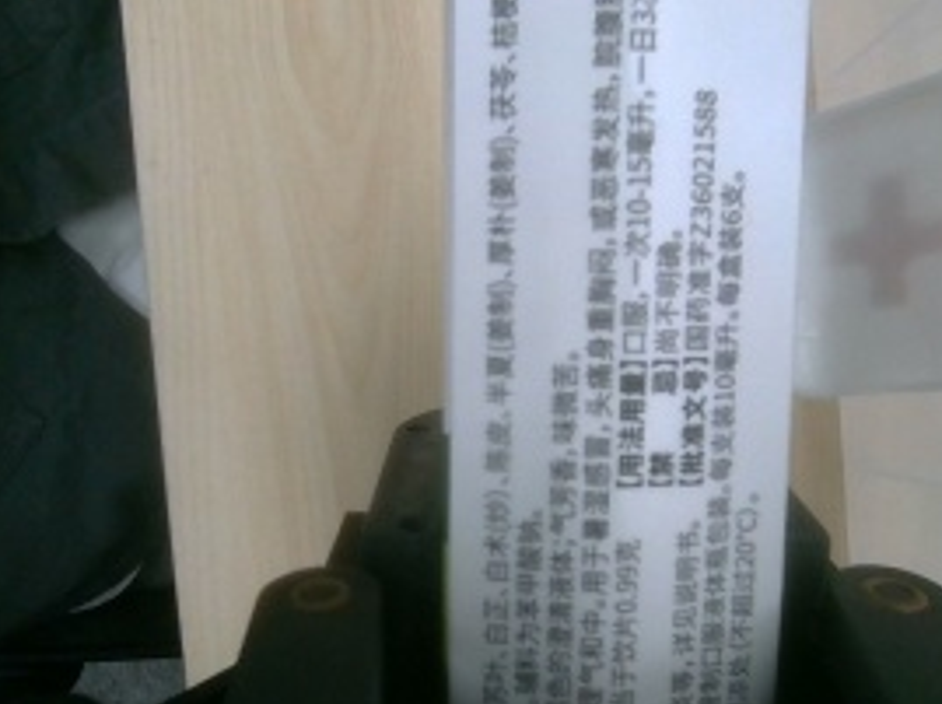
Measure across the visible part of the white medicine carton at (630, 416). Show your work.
Actual size ≈ 3.1 cm
Edges: (446, 415), (789, 418)
Size in the image = √((789 − 446)² + (418 − 415)²) = 343 px
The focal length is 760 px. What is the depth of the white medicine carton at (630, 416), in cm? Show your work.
Depth = focal length × actual size ÷ size in the image = 760 × 3.1 ÷ 343 = 6.9 cm
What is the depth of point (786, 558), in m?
0.077
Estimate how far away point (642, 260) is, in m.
0.066
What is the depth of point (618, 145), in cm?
6.4
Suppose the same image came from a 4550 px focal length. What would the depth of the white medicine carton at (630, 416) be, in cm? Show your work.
Depth = focal length × actual size ÷ size in the image = 4550 × 3.1 ÷ 343 = 41.1 cm
